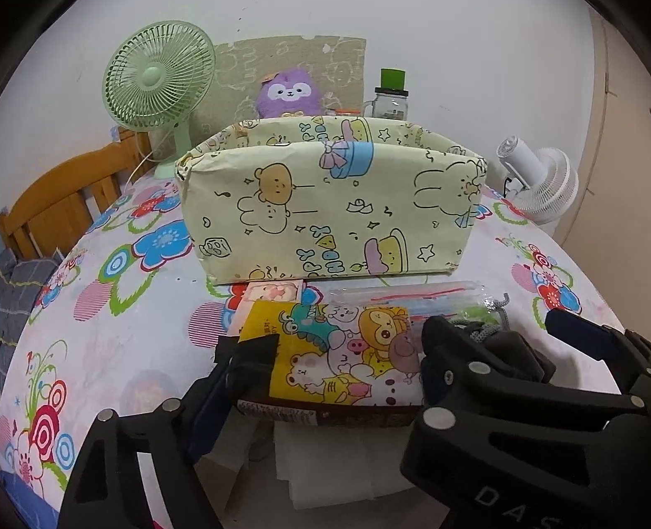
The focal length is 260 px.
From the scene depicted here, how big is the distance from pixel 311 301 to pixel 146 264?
6.79 inches

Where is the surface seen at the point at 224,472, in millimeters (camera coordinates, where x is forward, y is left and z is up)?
(78, 45, -89)

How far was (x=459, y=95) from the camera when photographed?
54.5 centimetres

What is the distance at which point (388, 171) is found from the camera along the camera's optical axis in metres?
0.131

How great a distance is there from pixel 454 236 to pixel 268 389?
0.154 meters

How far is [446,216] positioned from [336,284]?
0.091 metres

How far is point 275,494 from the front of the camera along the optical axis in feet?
0.258

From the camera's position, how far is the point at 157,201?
1.075ft

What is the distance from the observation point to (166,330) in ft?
0.493

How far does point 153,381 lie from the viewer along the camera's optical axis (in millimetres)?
120

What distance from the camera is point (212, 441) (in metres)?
0.063

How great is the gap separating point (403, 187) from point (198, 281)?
0.539 feet

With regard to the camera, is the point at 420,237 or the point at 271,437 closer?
the point at 271,437

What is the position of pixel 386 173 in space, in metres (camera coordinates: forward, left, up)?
(0.132, -0.033, 0.051)

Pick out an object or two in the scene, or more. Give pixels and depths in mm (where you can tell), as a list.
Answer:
- white cloths (328, 464): 91 mm
- cartoon tissue pack (341, 360): 89 mm
- pink pack (272, 291): 164 mm
- clear pouch (407, 296)
- yellow fabric box (328, 210): 145 mm

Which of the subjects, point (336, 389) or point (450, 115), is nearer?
point (336, 389)

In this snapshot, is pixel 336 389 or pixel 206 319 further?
pixel 206 319

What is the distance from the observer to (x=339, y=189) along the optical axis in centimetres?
13.7
